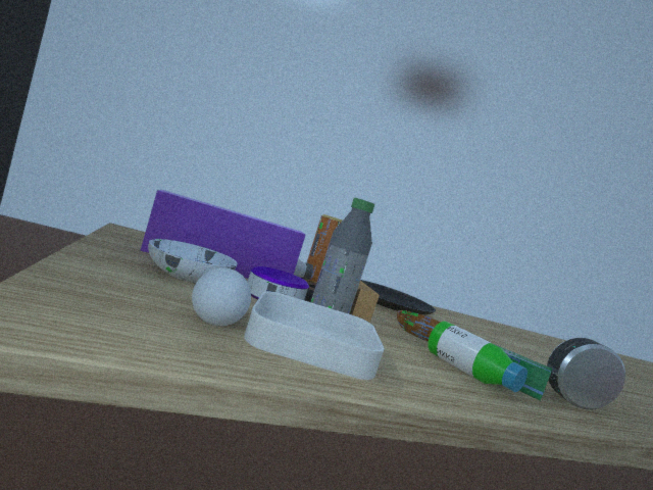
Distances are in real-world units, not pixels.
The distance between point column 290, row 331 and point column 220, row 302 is 0.069 m.
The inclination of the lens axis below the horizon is 4 deg.
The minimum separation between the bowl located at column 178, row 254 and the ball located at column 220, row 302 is 0.077 m.
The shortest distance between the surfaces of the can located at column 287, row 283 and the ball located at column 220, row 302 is 0.105 m.
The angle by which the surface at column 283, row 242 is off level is 90 deg.
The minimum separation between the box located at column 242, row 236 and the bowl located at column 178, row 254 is 0.027 m.
